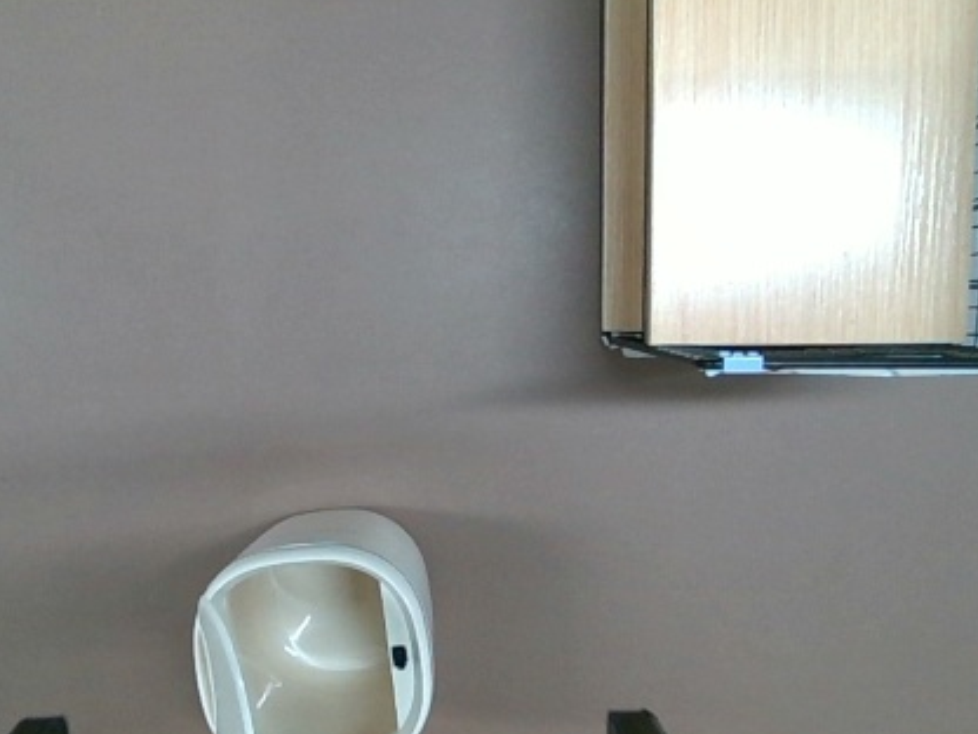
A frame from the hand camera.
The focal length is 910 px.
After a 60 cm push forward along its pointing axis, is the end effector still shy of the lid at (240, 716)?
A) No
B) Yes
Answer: A)
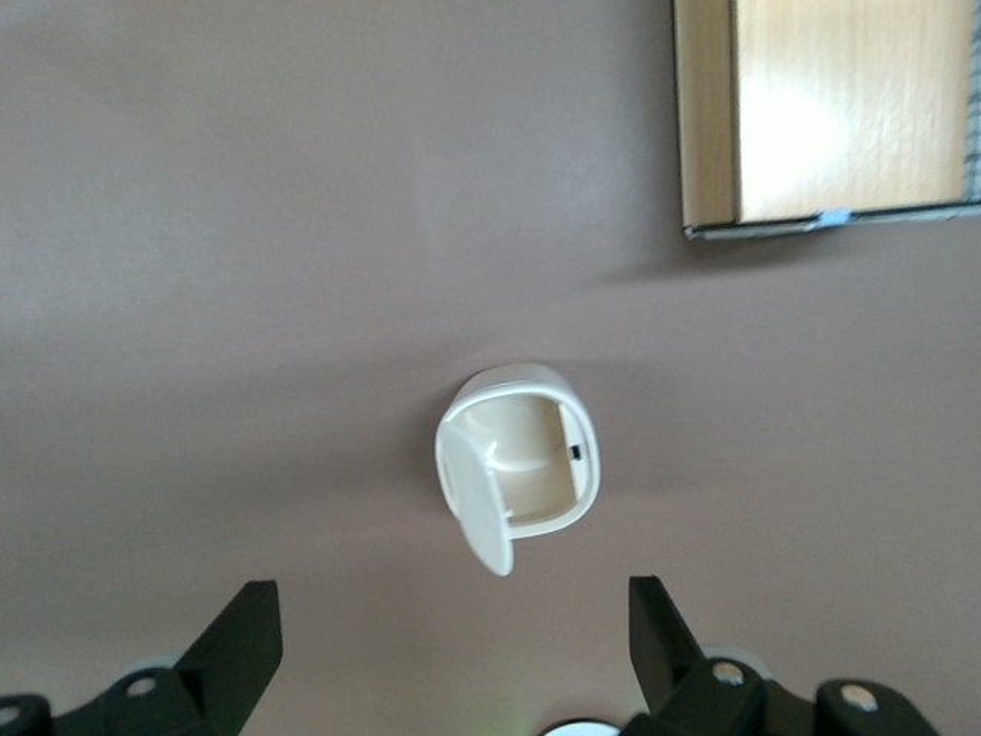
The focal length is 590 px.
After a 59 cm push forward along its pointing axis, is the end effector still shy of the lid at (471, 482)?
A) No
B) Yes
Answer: A)
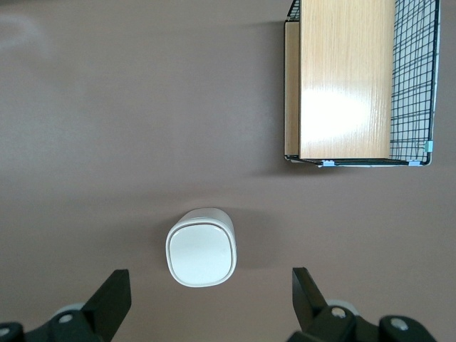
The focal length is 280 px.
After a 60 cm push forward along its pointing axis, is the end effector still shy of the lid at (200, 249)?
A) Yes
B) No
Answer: B)
